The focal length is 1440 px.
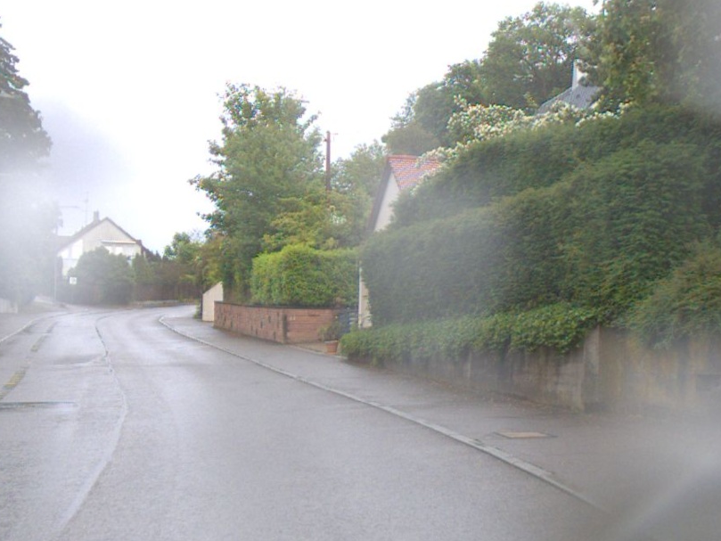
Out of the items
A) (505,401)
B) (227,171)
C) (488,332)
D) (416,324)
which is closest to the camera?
(505,401)

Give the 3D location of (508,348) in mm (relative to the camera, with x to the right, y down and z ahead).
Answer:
(2534, 1258, 24573)

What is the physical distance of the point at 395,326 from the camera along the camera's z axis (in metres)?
33.2

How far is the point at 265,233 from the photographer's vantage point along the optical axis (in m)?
65.0

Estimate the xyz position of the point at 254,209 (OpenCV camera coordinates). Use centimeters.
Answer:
(-469, -256, 6400)

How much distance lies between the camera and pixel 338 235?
57.1m

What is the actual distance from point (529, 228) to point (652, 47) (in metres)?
3.59

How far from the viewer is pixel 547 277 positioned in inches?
946

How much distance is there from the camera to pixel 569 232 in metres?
22.3

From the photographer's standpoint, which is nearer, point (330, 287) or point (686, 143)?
point (686, 143)

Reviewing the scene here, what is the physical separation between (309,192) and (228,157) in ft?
15.8

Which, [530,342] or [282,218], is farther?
[282,218]

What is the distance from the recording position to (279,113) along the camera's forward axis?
72.7 meters

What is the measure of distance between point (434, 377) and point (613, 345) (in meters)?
8.74

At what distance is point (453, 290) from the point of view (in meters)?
30.1

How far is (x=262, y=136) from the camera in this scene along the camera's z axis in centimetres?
6678

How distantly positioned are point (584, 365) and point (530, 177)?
8.19 m

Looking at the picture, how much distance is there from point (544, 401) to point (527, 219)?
4012 mm

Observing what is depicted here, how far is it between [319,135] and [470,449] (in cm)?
5926

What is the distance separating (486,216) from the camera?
26.5m

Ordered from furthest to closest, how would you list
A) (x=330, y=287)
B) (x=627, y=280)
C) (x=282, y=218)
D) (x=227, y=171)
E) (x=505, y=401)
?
(x=227, y=171)
(x=282, y=218)
(x=330, y=287)
(x=505, y=401)
(x=627, y=280)

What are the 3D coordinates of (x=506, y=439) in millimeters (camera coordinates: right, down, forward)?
(1566, 1721, 15340)
